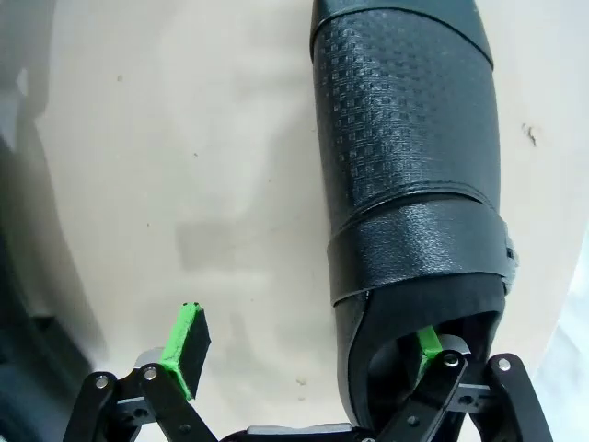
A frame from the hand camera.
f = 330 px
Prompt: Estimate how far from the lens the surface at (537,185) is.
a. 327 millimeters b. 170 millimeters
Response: b. 170 millimeters

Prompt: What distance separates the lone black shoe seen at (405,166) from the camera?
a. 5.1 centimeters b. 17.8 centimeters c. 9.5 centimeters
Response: c. 9.5 centimeters

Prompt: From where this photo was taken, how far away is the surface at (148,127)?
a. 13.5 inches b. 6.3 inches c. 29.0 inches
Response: b. 6.3 inches

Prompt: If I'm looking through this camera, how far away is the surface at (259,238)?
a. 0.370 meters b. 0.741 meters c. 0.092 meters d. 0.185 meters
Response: d. 0.185 meters

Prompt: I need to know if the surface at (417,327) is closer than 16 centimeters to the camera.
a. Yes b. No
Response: a. Yes

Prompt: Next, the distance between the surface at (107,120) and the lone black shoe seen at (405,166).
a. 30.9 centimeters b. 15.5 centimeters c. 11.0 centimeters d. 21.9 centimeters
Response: b. 15.5 centimeters

